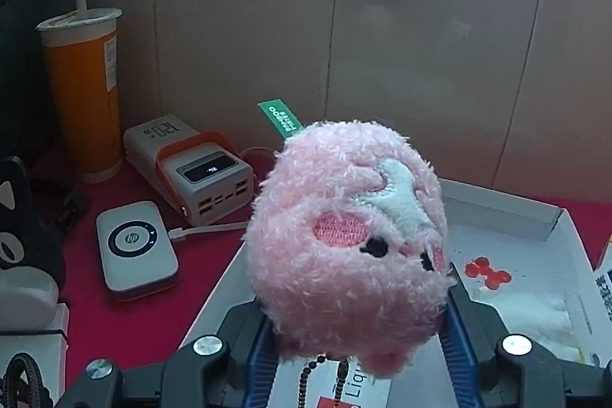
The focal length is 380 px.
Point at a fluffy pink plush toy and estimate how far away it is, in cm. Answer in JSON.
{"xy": [346, 234], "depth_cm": 8.8}
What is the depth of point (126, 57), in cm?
36.7
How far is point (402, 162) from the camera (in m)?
0.109
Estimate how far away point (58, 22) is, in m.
0.258
